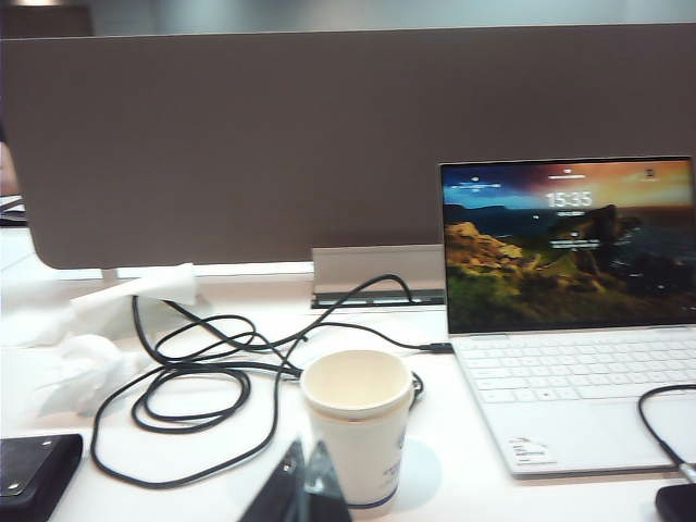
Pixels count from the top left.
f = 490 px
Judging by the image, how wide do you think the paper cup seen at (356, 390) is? My estimate is 57 mm.
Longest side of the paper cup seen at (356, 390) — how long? close to 100 mm
